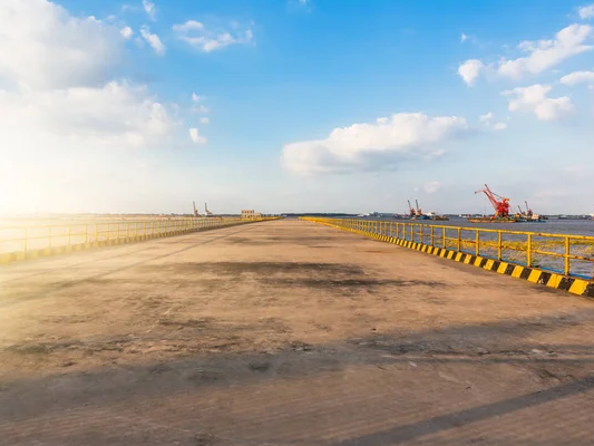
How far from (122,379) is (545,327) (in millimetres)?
6199

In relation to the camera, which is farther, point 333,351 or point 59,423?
point 333,351

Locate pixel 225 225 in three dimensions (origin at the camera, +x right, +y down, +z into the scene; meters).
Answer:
(-11.83, 0.49, 73.85)

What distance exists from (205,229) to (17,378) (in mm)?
54285

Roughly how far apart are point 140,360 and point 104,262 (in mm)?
12698

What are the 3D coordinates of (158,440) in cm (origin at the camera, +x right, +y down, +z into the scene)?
(-103, 162, 330)

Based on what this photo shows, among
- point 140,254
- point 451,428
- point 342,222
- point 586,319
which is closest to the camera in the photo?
point 451,428

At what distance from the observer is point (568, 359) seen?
17.6ft

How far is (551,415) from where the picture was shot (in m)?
3.84

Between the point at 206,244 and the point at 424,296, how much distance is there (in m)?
18.9

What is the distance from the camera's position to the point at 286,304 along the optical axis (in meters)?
8.61

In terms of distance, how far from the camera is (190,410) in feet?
12.5

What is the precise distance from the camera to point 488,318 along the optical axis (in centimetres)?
763

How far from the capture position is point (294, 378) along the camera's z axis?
4.60 meters

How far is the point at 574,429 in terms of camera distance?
3587 mm

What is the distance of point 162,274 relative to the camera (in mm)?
13005

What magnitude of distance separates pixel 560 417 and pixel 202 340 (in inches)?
164

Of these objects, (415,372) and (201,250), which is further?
(201,250)

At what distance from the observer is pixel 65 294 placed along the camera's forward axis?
31.7 feet

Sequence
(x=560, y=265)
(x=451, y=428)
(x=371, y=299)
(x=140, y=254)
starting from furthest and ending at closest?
(x=560, y=265)
(x=140, y=254)
(x=371, y=299)
(x=451, y=428)

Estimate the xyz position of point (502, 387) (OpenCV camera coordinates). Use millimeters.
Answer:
(2013, 1617, 4433)

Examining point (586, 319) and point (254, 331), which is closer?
point (254, 331)

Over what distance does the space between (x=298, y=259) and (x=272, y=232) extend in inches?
1153
